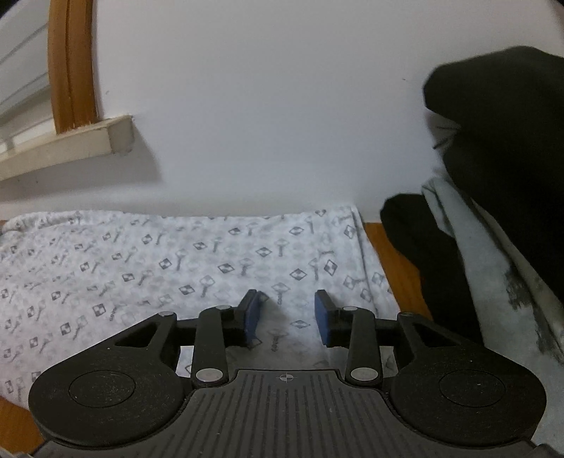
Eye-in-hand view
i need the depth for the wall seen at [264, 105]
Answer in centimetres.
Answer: 18.9 cm
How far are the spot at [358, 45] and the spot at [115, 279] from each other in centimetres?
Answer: 24.1 cm
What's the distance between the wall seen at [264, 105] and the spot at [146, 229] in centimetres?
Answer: 13.4 cm
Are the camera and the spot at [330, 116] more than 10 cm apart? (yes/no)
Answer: yes
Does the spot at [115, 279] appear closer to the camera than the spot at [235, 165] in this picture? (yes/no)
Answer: yes
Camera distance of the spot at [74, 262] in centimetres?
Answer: 15.6 cm
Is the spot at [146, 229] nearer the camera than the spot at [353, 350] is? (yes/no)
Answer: no
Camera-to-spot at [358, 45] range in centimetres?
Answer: 15.9 cm
